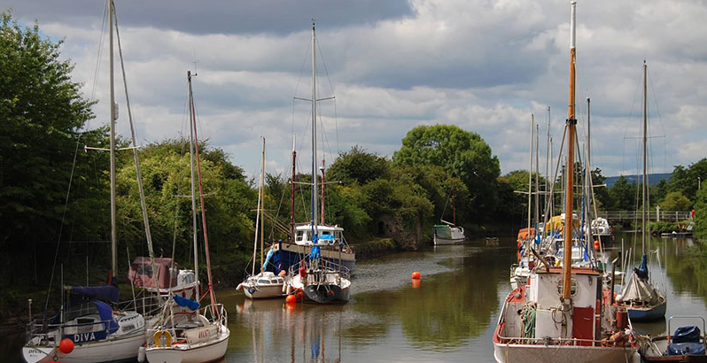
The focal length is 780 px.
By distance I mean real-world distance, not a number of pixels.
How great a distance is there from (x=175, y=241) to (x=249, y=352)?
1629cm

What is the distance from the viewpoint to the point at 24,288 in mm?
28852

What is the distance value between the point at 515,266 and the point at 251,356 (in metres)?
26.2

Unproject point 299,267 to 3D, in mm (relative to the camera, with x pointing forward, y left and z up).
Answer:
(38846, 2686, -4334)

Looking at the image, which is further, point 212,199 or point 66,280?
point 212,199

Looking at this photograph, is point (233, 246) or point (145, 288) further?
point (233, 246)

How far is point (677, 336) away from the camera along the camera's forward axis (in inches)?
739

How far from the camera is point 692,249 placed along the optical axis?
68.2 meters

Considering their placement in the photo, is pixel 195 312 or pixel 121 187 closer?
pixel 195 312

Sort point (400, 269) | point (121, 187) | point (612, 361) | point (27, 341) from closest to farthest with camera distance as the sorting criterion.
point (612, 361) → point (27, 341) → point (121, 187) → point (400, 269)

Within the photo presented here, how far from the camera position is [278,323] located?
30153 mm

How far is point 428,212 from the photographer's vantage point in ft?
260

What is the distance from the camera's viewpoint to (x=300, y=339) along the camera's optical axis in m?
27.1

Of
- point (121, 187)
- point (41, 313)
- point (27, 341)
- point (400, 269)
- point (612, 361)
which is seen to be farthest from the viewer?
point (400, 269)

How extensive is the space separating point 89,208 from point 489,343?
1588 cm

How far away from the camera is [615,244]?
7788 cm

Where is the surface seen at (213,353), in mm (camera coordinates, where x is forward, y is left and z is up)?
(22303, 4018, -4964)

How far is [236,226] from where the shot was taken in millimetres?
43940

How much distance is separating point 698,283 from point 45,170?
33671 millimetres

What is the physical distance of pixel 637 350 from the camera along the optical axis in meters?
18.6

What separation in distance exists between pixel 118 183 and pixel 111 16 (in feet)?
49.2

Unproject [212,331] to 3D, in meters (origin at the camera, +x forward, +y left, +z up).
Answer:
(22.64, 4.13, -4.39)

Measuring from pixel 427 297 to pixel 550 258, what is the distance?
17.2 meters
